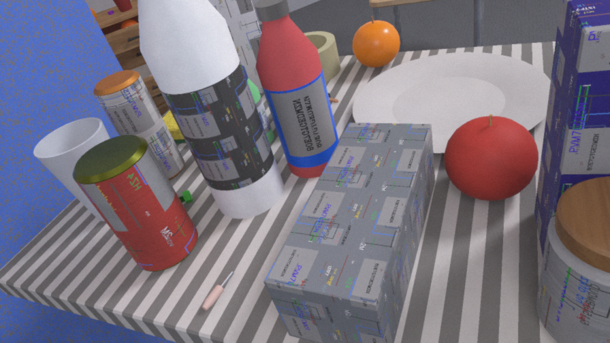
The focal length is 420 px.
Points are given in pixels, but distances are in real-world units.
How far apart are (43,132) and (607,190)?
0.846 meters

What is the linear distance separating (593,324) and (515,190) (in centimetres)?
13.3

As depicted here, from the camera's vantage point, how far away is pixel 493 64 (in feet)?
1.774

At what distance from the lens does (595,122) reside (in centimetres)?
23.2

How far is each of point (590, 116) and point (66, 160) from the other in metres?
0.448

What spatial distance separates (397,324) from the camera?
308 millimetres

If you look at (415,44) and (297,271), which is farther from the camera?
(415,44)

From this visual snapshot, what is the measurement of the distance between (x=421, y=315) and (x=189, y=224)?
23.2cm

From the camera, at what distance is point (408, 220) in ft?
1.035

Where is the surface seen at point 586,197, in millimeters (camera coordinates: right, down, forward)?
(156, 15, 236)

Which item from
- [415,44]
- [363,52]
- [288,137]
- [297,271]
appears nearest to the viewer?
[297,271]

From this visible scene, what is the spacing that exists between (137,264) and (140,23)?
23.4cm

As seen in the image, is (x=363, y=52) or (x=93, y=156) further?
(x=363, y=52)

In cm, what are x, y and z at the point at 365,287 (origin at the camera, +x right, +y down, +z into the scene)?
(3.7, 7.1, 26.0)

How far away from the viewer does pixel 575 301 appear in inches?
9.30

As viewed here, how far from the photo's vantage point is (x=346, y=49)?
2.526 meters

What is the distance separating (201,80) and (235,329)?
0.669 ft

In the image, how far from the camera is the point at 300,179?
472 mm

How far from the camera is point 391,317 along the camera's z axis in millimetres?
287

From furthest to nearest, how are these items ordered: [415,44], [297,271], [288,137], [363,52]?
[415,44]
[363,52]
[288,137]
[297,271]

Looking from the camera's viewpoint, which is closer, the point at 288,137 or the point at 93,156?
the point at 93,156

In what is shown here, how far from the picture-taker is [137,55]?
2.061 metres

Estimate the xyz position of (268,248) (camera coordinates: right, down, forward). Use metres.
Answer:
(-0.035, 0.073, 0.401)
